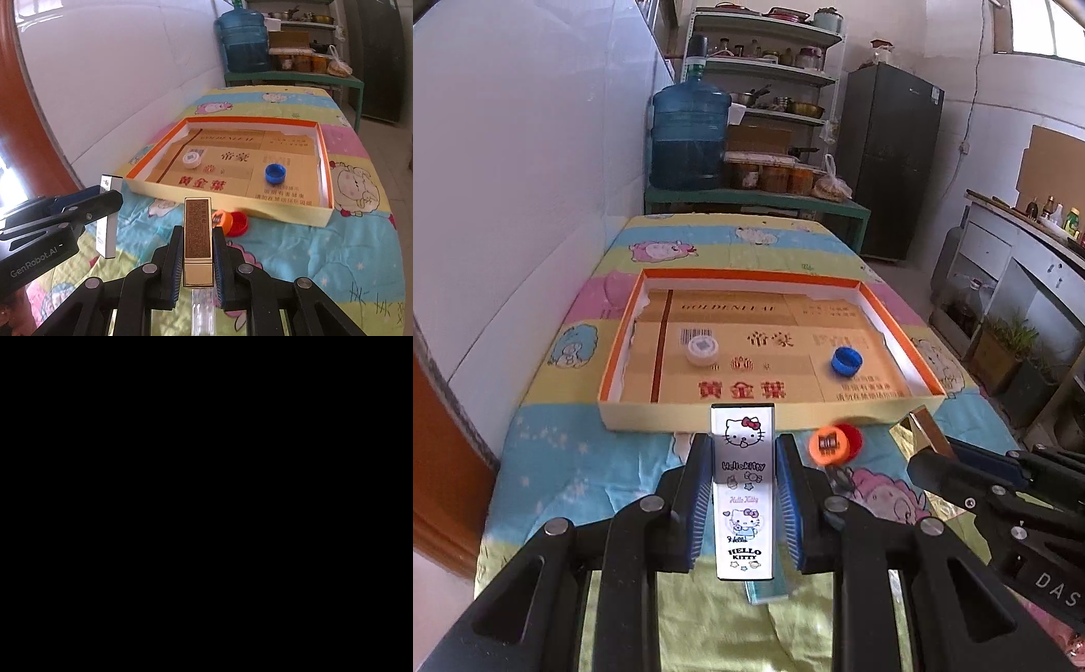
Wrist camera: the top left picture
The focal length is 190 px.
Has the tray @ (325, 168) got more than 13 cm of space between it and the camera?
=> Yes.
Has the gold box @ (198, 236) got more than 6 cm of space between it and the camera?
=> Yes.
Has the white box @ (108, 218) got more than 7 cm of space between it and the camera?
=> Yes.
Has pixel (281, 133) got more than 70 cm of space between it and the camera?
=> No.
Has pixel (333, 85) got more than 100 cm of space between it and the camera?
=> Yes.
